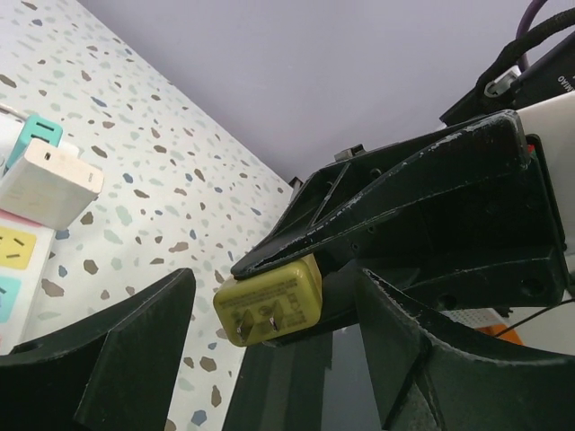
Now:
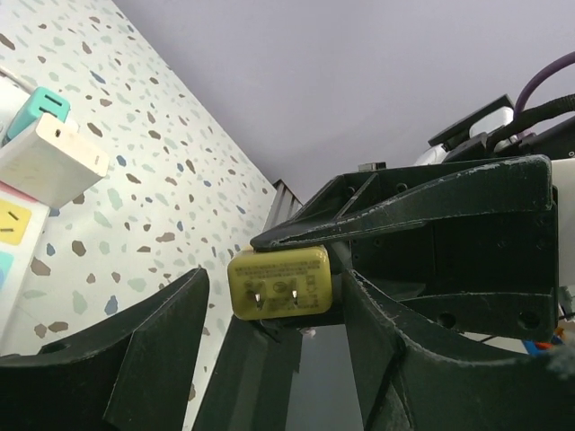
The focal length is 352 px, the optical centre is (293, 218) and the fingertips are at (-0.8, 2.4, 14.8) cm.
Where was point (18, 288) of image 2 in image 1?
[27, 311]
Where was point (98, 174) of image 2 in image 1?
[92, 191]
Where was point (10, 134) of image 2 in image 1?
[8, 164]
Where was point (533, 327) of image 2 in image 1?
[538, 292]
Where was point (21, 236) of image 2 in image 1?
[27, 261]
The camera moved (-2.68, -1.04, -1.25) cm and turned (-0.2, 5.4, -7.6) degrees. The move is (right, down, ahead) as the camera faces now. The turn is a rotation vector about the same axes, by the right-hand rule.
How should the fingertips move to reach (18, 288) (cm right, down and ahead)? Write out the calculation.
In image 1: (27, 311)
Lens distortion: small
With the camera's turn undone = (27, 311) rotated by (0.2, -5.4, 7.6) degrees = (-40, 276)
Parallax in x = -40 − 18 = -58 px
Pixels from centre = -40 − 293 = -333 px
Depth = (focal length × move right − pixels from centre × move ahead) ÷ parallax = (352 × (-2.68) − (-333) × (-1.25)) ÷ (-58) = (-943.36 − 416.25) ÷ (-58) = -1359.61 ÷ (-58) = 23.4 cm
Right of the camera ≈ -18.6 cm
Down from the camera ≈ 4.8 cm
From the fingertips = (right, down, depth) − fingertips = (-18.6, 4.8, 23.4) − (-0.8, 2.4, 14.8) = (-17.8, 2.4, 8.6) cm
Would the fingertips close on that exact spot? no
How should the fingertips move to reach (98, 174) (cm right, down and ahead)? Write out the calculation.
In image 1: (92, 191)
Lens distortion: small
With the camera's turn undone = (92, 191) rotated by (0.2, -5.4, 7.6) degrees = (51, 158)
Parallax in x = 51 − 98 = -47 px
Pixels from centre = 51 − 293 = -242 px
Depth = (focal length × move right − pixels from centre × move ahead) ÷ parallax = (352 × (-2.68) − (-242) × (-1.25)) ÷ (-47) = (-943.36 − 302.5) ÷ (-47) = -1245.86 ÷ (-47) = 26.5 cm
Right of the camera ≈ -14.9 cm
Down from the camera ≈ -3.3 cm
From the fingertips = (right, down, depth) − fingertips = (-14.9, -3.3, 26.5) − (-0.8, 2.4, 14.8) = (-14.1, -5.7, 11.7) cm
Would the fingertips close on that exact spot? no
